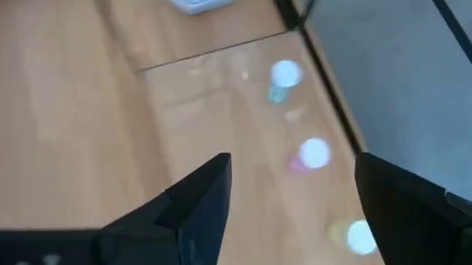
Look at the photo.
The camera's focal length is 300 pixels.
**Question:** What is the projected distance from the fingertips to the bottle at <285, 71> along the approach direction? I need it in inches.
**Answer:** 7 in

